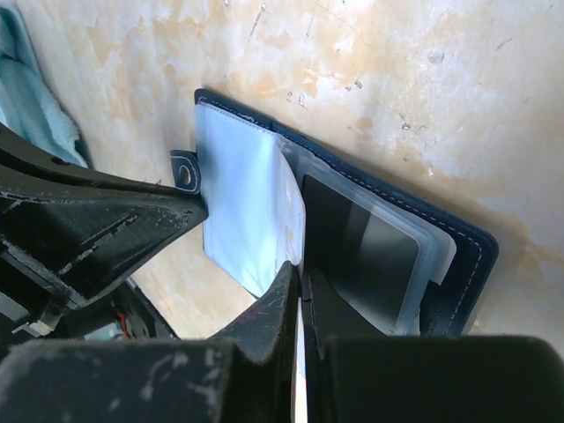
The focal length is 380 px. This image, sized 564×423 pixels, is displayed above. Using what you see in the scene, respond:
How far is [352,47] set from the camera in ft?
0.399

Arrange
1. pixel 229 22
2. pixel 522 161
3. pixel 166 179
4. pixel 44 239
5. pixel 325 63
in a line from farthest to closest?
pixel 166 179 > pixel 44 239 > pixel 229 22 > pixel 325 63 > pixel 522 161

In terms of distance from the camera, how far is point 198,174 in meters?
0.208

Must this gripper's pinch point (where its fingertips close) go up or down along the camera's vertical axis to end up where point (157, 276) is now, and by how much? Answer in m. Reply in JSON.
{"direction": "down", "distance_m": 0.038}

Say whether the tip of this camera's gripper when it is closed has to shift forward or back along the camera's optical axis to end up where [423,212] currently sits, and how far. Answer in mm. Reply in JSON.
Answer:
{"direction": "back", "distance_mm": 32}

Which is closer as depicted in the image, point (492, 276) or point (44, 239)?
point (492, 276)

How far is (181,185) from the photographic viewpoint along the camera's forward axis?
218mm

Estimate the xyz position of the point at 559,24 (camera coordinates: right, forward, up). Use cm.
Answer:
(6.1, 7.8, 4.1)

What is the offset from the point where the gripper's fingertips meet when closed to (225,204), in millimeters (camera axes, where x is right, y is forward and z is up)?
(-39, 56, 25)

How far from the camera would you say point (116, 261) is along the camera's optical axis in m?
0.218

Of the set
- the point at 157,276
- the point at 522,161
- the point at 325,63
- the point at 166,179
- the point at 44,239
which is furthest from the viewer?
the point at 157,276

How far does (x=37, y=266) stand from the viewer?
19.7 cm

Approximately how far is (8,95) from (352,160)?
407 millimetres

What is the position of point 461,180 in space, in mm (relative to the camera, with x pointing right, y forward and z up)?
(52, 106, 9)

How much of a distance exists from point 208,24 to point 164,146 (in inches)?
3.91

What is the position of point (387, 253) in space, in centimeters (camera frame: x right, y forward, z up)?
(3.7, 12.9, -1.4)

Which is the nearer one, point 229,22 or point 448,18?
point 448,18

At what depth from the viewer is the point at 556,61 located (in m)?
0.080

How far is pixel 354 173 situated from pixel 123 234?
137 millimetres

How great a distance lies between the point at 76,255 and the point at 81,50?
0.196 meters

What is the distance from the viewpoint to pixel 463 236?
109 mm

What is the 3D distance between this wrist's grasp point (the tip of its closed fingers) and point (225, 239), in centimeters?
7.8

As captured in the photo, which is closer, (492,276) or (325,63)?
(492,276)

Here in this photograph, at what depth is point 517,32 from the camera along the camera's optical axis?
0.277ft

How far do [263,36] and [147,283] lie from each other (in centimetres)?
30.4

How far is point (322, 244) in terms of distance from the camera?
152mm

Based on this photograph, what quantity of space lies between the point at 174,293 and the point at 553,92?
313 millimetres
